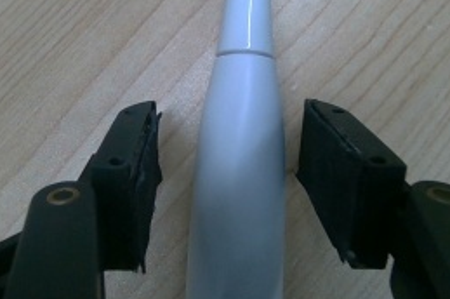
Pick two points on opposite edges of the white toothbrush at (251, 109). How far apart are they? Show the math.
Actual span: about 2.0 cm
Opposite edges: (203, 108), (280, 111)
Apparent span = sqrt((280 - 203)^2 + (111 - 108)^2) = 77 px
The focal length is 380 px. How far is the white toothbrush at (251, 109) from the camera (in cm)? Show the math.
Distance from the camera = focal length * actual span / apparent span = 380 * 2.0 / 77 = 9.9 cm
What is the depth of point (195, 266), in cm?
9.9
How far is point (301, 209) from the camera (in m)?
0.111
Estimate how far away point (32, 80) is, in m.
0.123
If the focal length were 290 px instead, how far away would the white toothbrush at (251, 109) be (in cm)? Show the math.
Distance from the camera = focal length * actual span / apparent span = 290 * 2.0 / 77 = 7.5 cm
